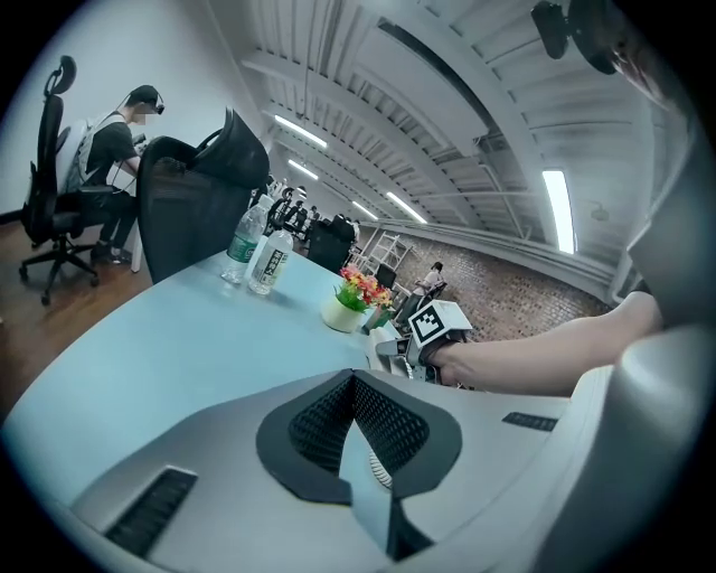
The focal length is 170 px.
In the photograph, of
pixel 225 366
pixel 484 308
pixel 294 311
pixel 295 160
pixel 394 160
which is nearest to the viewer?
pixel 225 366

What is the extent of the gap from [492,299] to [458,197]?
80.09 inches

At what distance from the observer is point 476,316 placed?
2.756 metres

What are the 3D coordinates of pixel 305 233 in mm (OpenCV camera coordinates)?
(-1536, -1564, 4864)

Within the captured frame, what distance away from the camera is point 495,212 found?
2.518 metres

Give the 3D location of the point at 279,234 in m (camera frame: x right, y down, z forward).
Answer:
(-0.188, -0.123, 0.379)

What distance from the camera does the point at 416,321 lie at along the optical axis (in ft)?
0.995

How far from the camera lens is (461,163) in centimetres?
209.4

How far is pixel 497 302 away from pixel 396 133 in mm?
3327

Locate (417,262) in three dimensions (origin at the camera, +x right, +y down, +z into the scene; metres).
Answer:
(1.732, -0.646, 4.627)

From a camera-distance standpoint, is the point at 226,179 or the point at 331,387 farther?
the point at 226,179

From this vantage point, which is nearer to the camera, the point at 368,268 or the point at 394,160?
the point at 394,160

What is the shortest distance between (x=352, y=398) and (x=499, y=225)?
4.141 m

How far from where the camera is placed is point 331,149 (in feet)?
11.032

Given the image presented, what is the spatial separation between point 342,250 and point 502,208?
9.751 feet

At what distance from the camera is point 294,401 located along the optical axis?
0.066 meters

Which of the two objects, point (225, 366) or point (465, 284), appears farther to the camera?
point (465, 284)

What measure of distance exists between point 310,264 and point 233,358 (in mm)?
767

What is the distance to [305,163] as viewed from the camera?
14.865 ft

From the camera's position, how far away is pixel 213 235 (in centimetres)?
37.9

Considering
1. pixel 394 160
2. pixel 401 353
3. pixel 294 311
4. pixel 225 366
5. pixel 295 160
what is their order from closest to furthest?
pixel 225 366
pixel 401 353
pixel 294 311
pixel 394 160
pixel 295 160

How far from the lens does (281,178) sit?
14.730ft

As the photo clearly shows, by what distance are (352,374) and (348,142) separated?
15.248 ft
